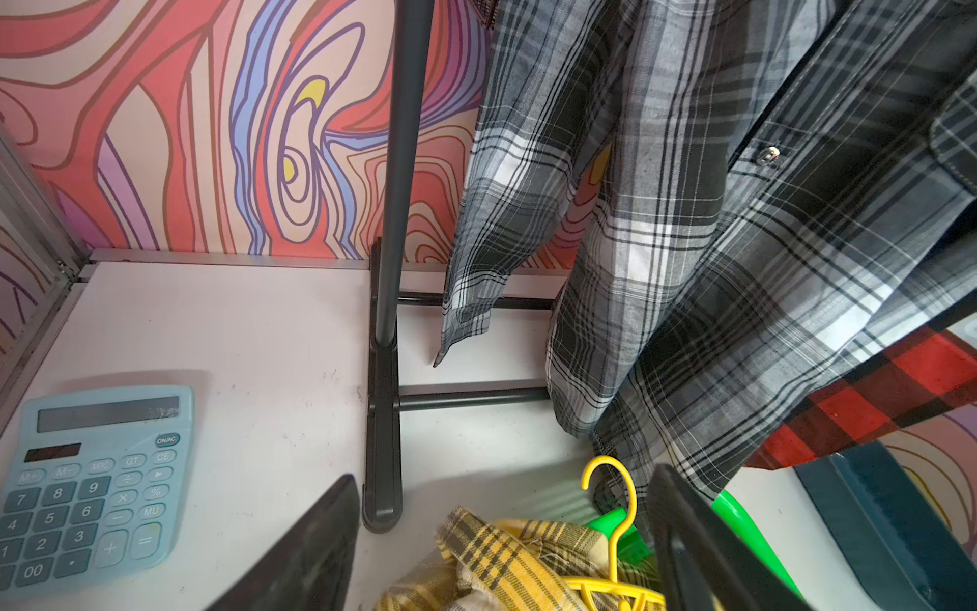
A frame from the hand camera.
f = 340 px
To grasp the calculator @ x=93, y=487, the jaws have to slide left.
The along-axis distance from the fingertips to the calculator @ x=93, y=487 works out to 13.2 cm.
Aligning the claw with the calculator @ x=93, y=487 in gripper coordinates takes 34.1 cm to the left and 17.7 cm down.
